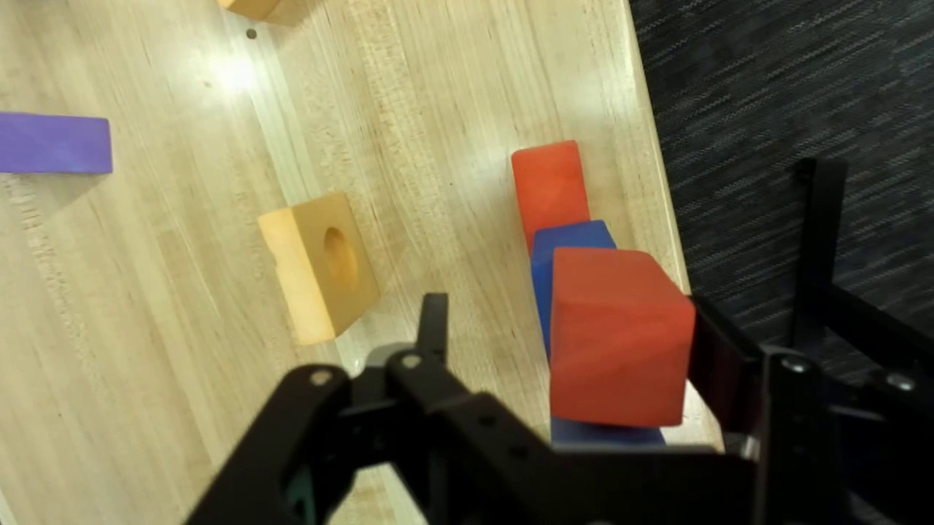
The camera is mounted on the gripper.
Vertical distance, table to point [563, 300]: 184 mm.
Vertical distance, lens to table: 332 mm.
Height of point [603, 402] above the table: 191 mm.
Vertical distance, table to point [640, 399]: 191 mm.
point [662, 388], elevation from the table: 190 mm.
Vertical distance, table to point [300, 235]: 76 mm.
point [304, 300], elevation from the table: 78 mm.
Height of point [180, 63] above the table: 0 mm.
